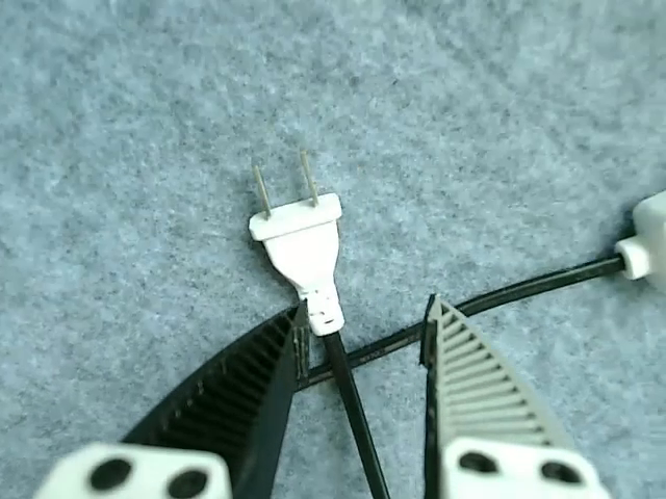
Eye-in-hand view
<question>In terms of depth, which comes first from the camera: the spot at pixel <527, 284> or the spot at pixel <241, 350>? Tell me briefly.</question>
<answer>The spot at pixel <241, 350>.</answer>
